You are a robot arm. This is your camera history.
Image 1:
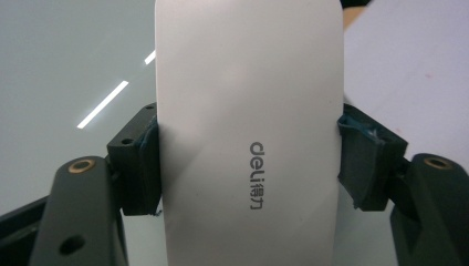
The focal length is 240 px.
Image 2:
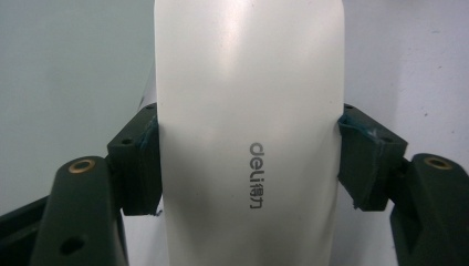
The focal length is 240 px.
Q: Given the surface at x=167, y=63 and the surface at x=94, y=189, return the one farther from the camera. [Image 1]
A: the surface at x=167, y=63
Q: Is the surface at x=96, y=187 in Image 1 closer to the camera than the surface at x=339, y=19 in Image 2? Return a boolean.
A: true
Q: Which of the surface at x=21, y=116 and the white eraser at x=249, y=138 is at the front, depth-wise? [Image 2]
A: the white eraser at x=249, y=138
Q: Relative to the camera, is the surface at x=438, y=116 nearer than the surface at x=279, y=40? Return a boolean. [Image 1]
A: false
